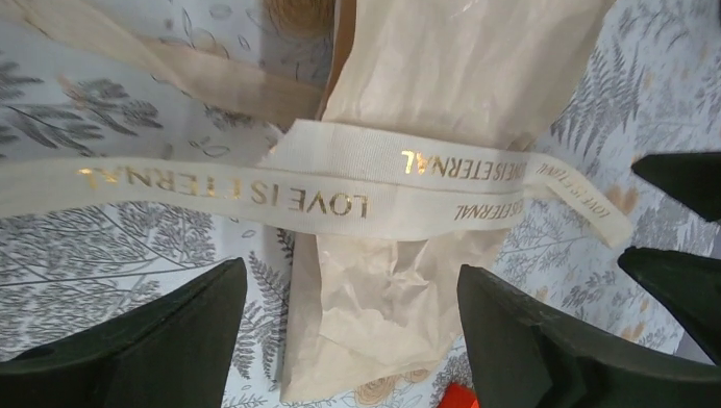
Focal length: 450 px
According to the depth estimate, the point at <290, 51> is 20.7 centimeters from the camera.
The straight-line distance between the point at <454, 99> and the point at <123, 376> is 17.6 centimeters.
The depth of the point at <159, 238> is 19.3 centimeters.
